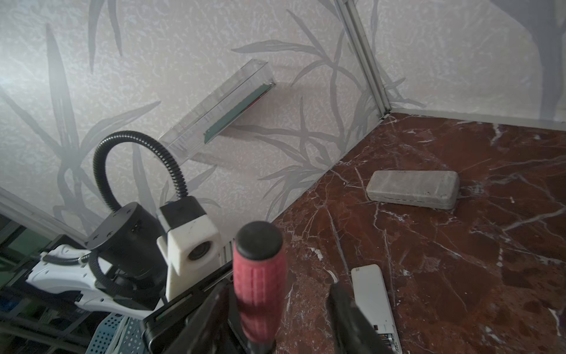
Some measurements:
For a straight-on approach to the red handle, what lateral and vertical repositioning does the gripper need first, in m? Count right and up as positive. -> [-0.005, 0.023]
